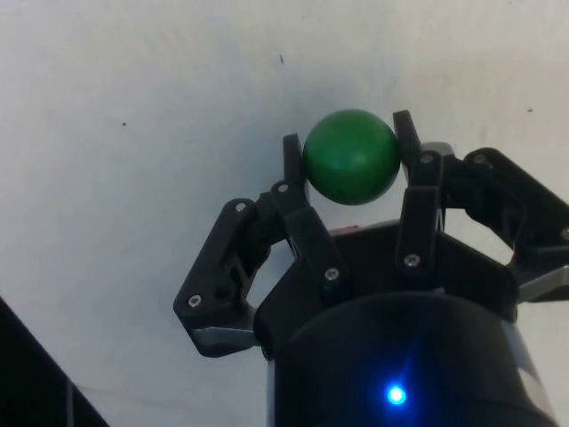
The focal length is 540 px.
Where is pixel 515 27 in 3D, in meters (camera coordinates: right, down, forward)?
(0.125, -0.107, 0.297)

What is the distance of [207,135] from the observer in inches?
13.98

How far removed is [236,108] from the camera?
341mm

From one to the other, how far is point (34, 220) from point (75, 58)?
146mm

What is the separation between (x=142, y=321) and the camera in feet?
1.595

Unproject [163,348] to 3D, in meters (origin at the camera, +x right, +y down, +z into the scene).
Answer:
(-0.116, 0.118, 0.511)

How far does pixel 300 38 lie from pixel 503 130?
0.455 feet

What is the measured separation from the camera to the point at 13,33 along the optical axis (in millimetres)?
319

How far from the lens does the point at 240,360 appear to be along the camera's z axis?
20.30 inches

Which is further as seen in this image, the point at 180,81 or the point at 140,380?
the point at 140,380

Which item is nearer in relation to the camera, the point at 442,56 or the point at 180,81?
the point at 442,56

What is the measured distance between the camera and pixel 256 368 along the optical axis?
52.2 cm

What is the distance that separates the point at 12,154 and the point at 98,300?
0.151 meters

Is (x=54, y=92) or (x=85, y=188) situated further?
(x=85, y=188)

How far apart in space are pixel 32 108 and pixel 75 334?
23.7 centimetres

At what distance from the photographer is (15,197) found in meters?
0.402

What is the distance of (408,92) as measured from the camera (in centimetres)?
32.6
